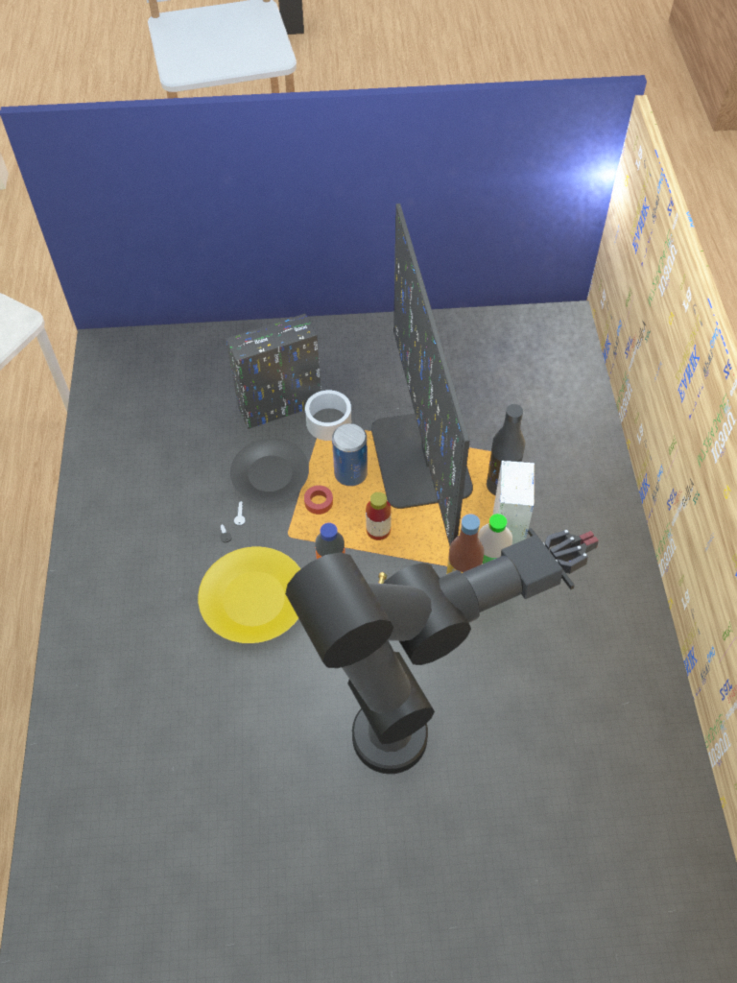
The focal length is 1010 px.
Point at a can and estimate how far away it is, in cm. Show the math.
Position in the image: (349, 454)
Edge pixels: (333, 455), (367, 455)
Apparent size = 367 − 333 = 34 px
Real size ≈ 6.3 cm
Distance from the camera = focal length × real size / apparent size = 1010 × 6.3 / 34 = 187.1 cm
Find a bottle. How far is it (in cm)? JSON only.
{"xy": [378, 516], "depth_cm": 184.6}
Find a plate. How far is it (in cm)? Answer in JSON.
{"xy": [249, 595], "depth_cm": 184.3}
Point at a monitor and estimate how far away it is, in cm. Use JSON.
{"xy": [429, 405], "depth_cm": 178.9}
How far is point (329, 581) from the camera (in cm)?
120.5
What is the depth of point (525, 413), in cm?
207.9
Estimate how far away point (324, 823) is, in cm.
161.7
